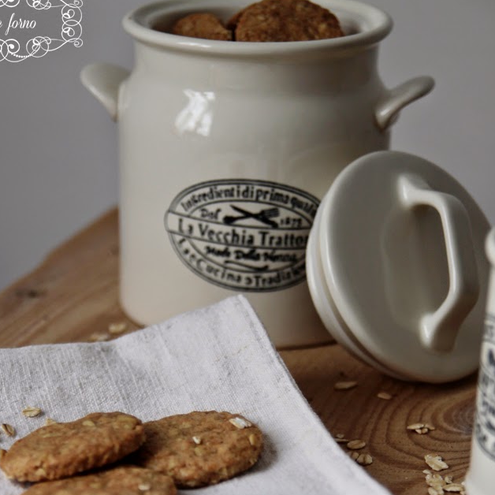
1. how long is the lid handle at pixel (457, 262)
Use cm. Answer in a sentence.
The maximum extent of the lid handle at pixel (457, 262) is roughly 8.0 cm.
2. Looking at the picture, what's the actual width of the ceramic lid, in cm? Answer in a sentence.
The ceramic lid is approximately 11.1 cm in width.
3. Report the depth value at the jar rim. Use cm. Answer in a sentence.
The range from the camera to the jar rim is 80.0 cm.
